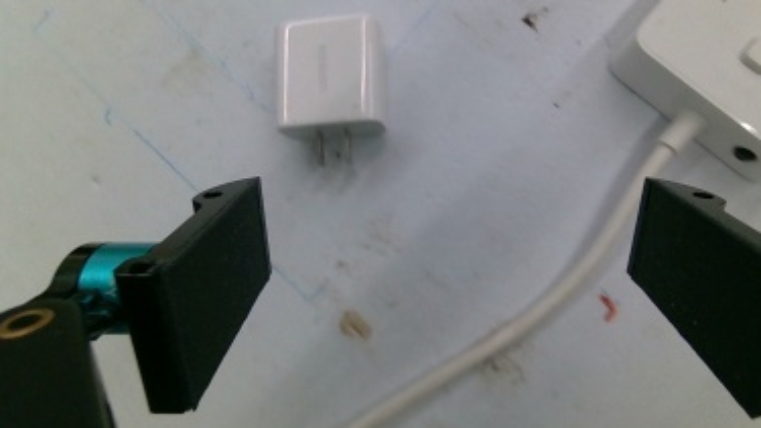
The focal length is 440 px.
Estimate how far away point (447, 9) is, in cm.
21.5
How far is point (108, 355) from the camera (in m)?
0.214
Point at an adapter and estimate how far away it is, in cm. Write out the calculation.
Location: (331, 76)
Opposite edges: (324, 19), (333, 134)
Size in the image = √((333 − 324)² + (134 − 19)²) = 115 px
Actual size ≈ 5.0 cm
Distance from the camera = focal length × actual size / size in the image = 440 × 5.0 / 115 = 19.1 cm
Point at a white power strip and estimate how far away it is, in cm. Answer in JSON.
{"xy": [751, 53], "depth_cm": 16.8}
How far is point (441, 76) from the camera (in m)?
0.212
